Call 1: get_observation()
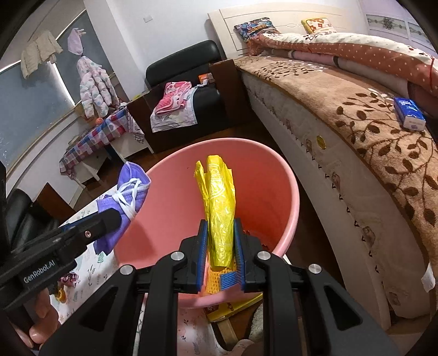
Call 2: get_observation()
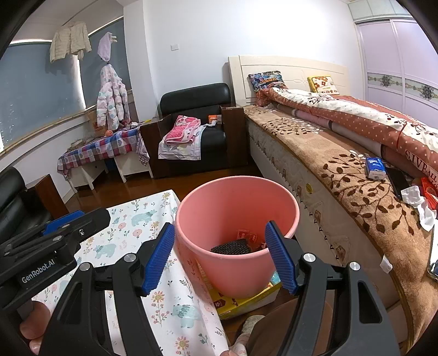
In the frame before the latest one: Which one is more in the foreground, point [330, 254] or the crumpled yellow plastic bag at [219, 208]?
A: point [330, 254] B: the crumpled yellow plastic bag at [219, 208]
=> B
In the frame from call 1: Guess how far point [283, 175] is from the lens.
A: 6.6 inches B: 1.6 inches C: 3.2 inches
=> A
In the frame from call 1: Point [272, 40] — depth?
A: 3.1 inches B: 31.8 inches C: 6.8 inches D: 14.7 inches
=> B
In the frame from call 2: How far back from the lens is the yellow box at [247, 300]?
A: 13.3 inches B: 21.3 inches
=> A
